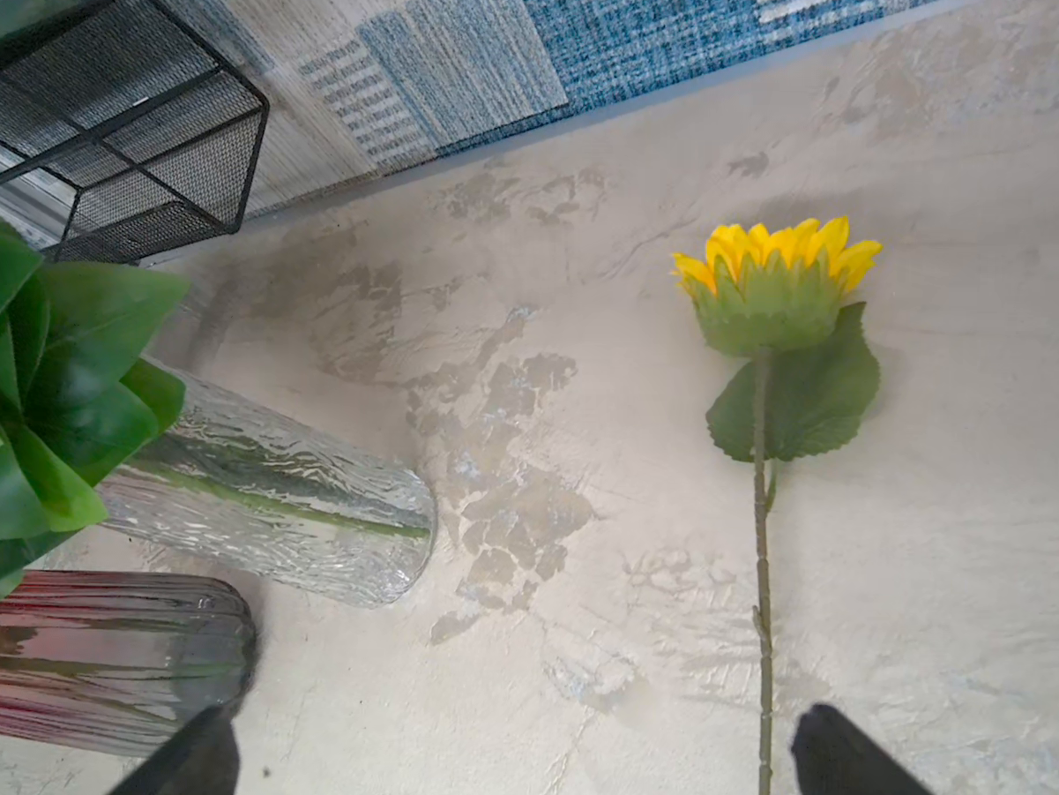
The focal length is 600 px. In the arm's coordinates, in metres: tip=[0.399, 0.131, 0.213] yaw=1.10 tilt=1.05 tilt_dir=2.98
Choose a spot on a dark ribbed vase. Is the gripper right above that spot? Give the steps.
Dark ribbed vase: at (48, 663)
Spot straight below the gripper: (742, 761)
Offset right in the image ≈ -0.316 m
Offset up in the image ≈ 0.040 m
Image right, in the arm's axes = (cos(yaw), sin(yaw)) = (cos(1.10), sin(1.10)) = (0.454, 0.891)
Image up, in the arm's axes = (-sin(yaw), cos(yaw)) = (-0.891, 0.454)
Move = offset right × image right + offset up × image up = -0.316 × (0.454, 0.891) + 0.040 × (-0.891, 0.454) = (-0.179, -0.263) m
Target = tip + move = (0.399, 0.131) + (-0.179, -0.263) = (0.220, -0.132) m
Distance to move = √((-0.179)² + (-0.263)²) = 0.318 m
Lined up (within 0.02 m)? 0.318 ≥ 0.02, so no
